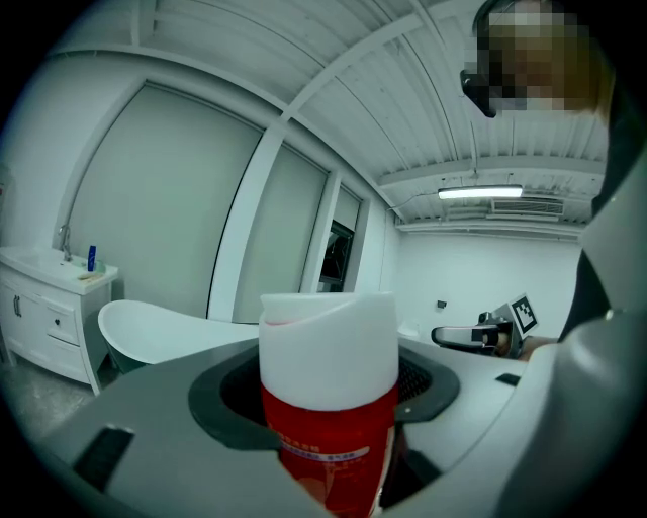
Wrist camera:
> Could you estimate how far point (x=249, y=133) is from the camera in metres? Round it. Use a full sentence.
The depth at point (x=249, y=133) is 1.2 m.
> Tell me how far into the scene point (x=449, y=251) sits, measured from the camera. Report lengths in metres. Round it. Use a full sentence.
Relative to the camera, point (x=449, y=251) sits at a depth of 2.5 m.
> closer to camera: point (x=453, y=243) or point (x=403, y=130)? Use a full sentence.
Out of point (x=453, y=243) and point (x=403, y=130), closest to the camera is point (x=403, y=130).
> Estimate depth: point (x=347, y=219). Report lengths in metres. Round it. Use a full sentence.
Seen from the camera, point (x=347, y=219) lies at a depth of 2.4 m.
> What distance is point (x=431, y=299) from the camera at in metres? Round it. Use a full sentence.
In camera coordinates, point (x=431, y=299) has a depth of 2.6 m.
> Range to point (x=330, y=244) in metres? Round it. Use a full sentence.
Looking through the camera, point (x=330, y=244) is about 2.4 m away.
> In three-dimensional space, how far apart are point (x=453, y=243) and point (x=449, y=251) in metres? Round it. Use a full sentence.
The 3D distance between point (x=453, y=243) and point (x=449, y=251) comes to 0.2 m.
